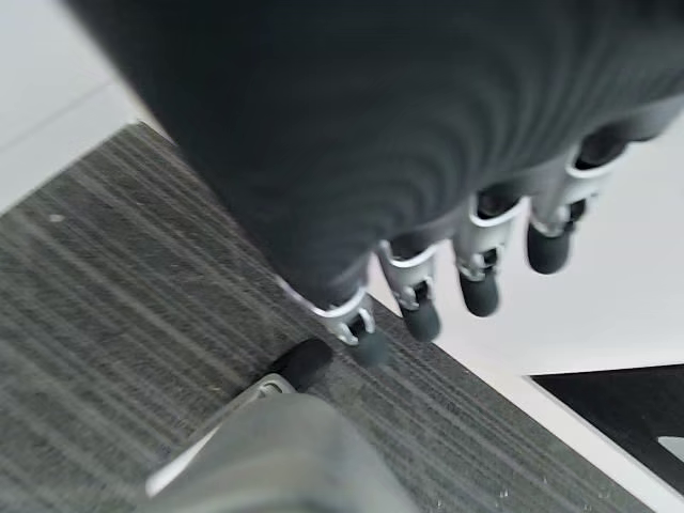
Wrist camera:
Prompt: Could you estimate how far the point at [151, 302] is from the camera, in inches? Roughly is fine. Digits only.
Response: 22

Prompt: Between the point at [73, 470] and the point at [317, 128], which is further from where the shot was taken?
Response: point at [73, 470]

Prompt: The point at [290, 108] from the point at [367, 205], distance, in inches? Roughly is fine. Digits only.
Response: 1

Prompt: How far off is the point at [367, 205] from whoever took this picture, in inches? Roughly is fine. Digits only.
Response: 3

